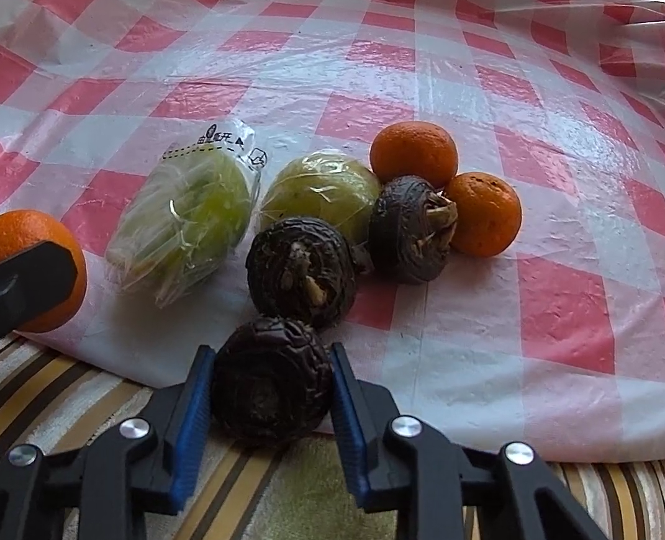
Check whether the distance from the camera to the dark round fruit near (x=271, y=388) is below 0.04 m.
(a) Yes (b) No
(b) No
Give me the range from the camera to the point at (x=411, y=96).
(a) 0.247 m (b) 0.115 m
(a) 0.247 m
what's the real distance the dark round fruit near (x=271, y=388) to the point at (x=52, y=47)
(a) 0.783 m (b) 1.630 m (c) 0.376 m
(c) 0.376 m
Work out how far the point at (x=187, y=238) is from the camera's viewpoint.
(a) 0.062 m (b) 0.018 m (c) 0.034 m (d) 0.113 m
(d) 0.113 m
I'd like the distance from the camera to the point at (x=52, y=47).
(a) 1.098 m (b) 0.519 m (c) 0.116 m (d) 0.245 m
(d) 0.245 m
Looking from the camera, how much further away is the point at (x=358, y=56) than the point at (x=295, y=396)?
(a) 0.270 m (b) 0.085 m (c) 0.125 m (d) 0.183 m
(d) 0.183 m
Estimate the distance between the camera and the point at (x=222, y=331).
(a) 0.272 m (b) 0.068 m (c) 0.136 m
(c) 0.136 m
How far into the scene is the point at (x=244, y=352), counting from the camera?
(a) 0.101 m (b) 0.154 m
(a) 0.101 m
